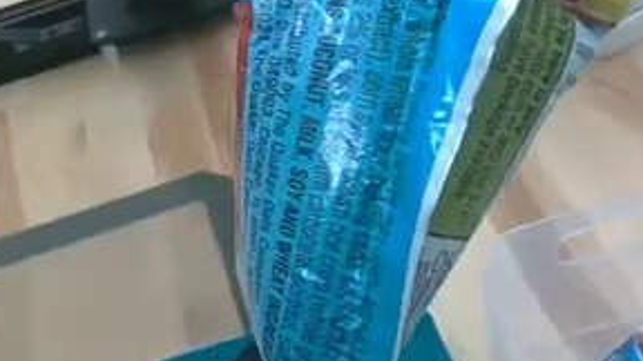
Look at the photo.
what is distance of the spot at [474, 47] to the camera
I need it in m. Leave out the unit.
0.069
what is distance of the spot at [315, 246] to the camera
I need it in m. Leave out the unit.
0.076
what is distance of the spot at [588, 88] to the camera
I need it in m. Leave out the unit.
0.471
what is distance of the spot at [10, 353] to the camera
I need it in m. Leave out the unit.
0.384
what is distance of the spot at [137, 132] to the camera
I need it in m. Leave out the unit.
0.504
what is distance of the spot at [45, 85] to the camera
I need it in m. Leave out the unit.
0.560
